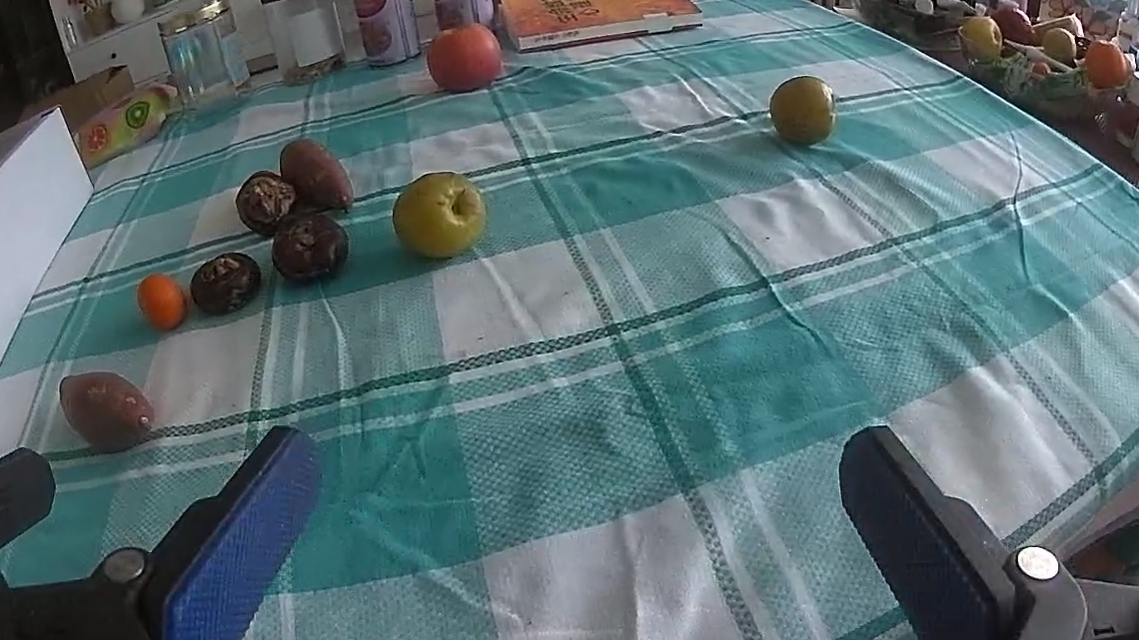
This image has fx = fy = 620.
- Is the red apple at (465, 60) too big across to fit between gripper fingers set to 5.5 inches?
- no
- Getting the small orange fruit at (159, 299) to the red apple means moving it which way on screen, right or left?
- right
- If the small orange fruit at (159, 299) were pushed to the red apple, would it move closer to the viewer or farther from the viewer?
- farther
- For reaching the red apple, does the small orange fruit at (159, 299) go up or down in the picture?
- up
